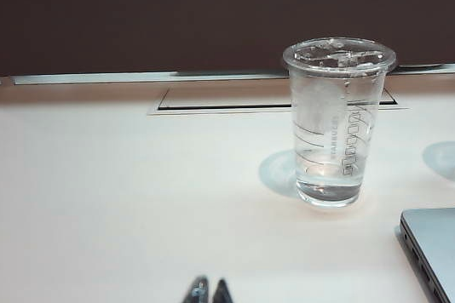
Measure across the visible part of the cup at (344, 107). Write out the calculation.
Actual span ~ 15.6 cm
Endpoints: (337, 37), (354, 200)
Span in the image = sqrt((354 - 337)**2 + (200 - 37)**2) = 164 px
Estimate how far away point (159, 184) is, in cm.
42.3
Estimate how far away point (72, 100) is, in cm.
65.7
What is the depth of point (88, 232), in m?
0.356
